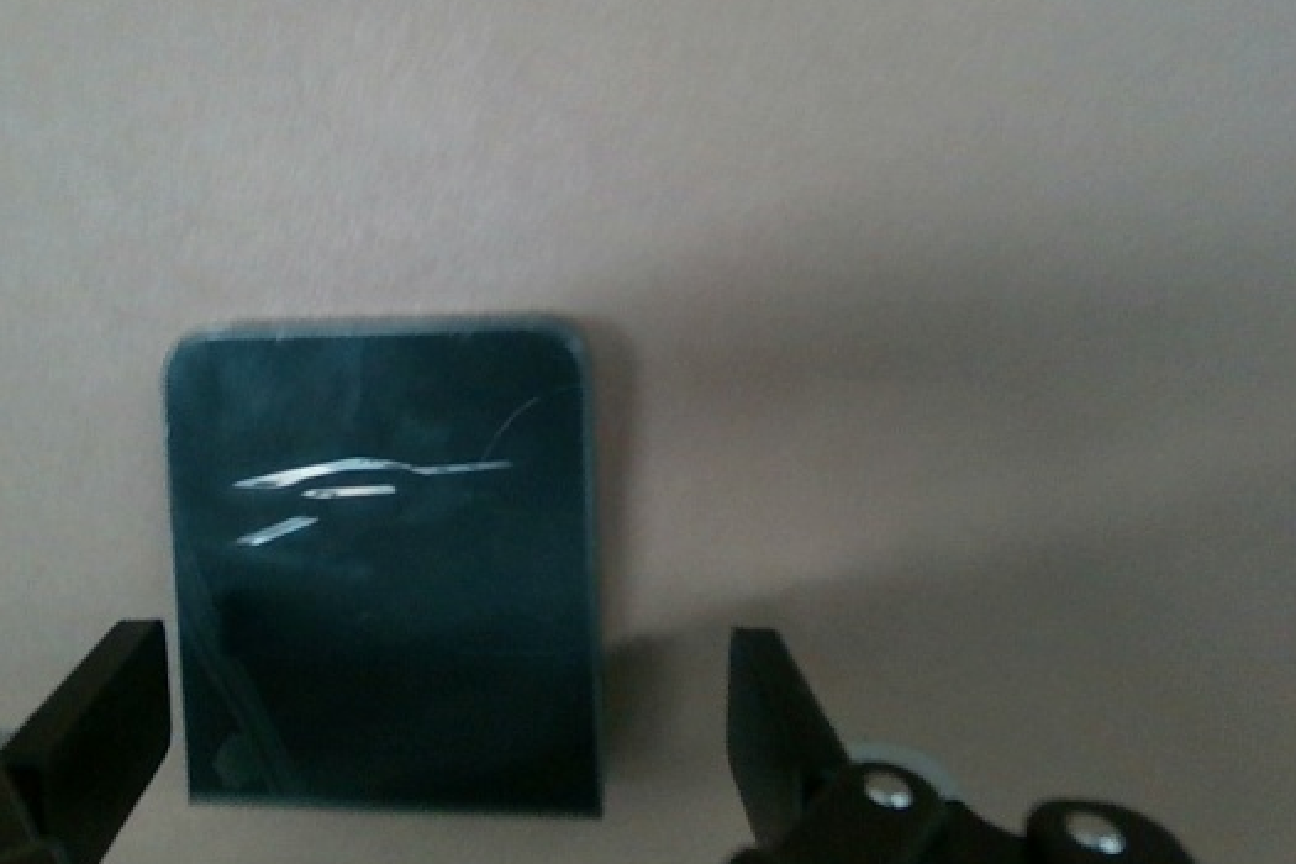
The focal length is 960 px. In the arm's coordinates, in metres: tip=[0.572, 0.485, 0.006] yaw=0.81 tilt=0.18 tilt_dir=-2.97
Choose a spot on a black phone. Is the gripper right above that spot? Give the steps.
Black phone: at (386, 559)
Spot straight below the gripper: (457, 649)
Gap right in the picture: about -0.012 m
Gap up in the picture: about 0.016 m
Picture right, in the arm's axes = (cos(yaw), sin(yaw)) = (cos(0.81), sin(0.81)) = (0.689, 0.724)
Picture up, in the arm's axes = (-sin(yaw), cos(yaw)) = (-0.724, 0.689)
Move = gap right * picture right + gap up * picture up = -0.012 * (0.689, 0.724) + 0.016 * (-0.724, 0.689) = (-0.020, 0.002) m
Goal = tip + move = (0.572, 0.485) + (-0.020, 0.002) = (0.552, 0.487) m
Length of the move = sqrt((-0.020)^2 + 0.002^2) = 0.02010 m
Lined up (within 0.02 m)? 0.02010 >= 0.02, so no
